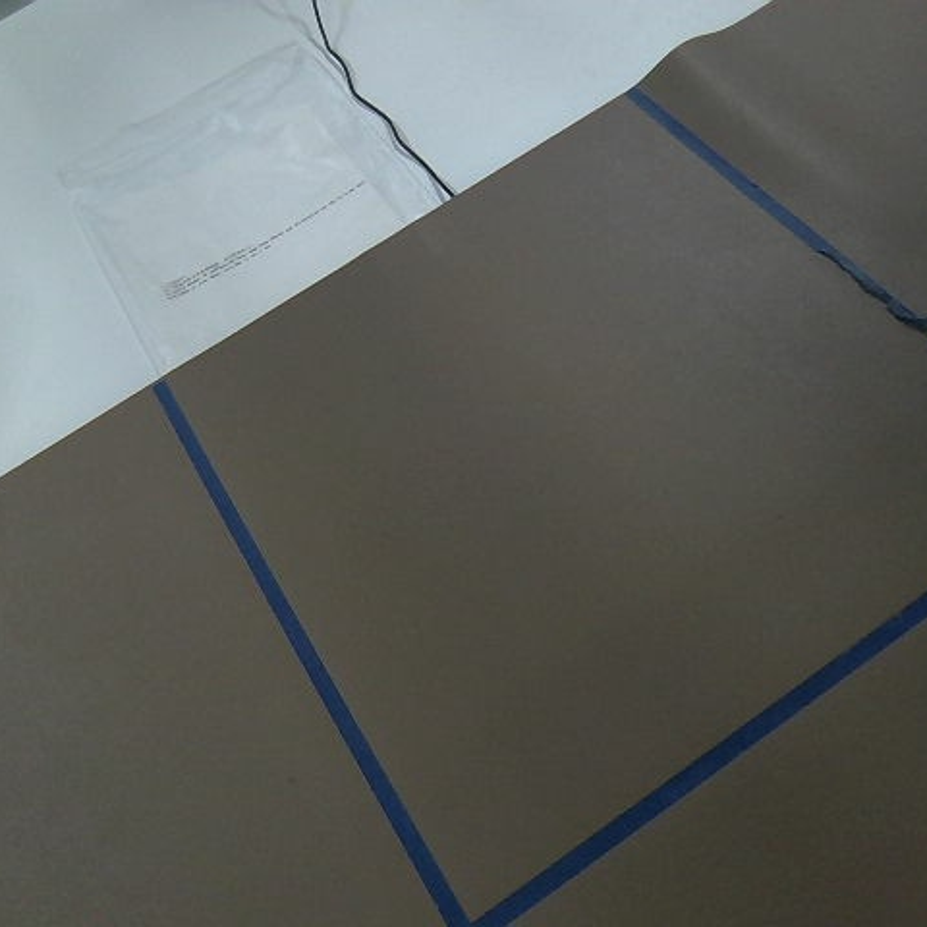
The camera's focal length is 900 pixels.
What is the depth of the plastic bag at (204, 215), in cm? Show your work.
Real size ≈ 28.7 cm
Edges: (107, 275), (370, 113)
Size in pixels = sqrt((370 - 107)^2 + (275 - 113)^2) = 309 px
Depth = focal length * real size / size in pixels = 900 * 28.7 / 309 = 83.6 cm
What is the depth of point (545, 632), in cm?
48.7
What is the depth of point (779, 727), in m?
0.445
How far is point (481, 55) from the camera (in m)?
0.860
